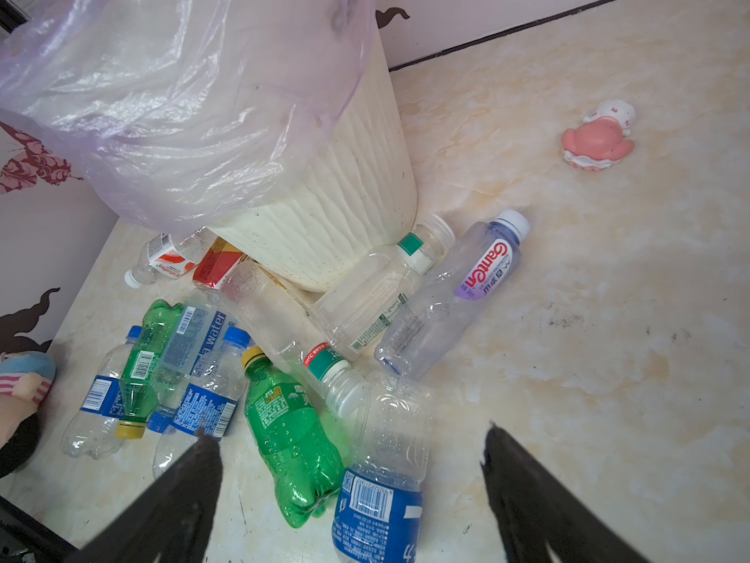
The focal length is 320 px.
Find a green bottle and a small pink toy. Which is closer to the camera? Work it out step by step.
Green bottle: at (300, 454), depth ~ 27.6 cm
Small pink toy: at (596, 145), depth ~ 30.9 cm
Comparison: 27.6 < 30.9
Closer to the camera: green bottle
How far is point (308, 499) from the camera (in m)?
0.26
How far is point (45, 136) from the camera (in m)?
0.18
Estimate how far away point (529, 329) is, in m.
0.29
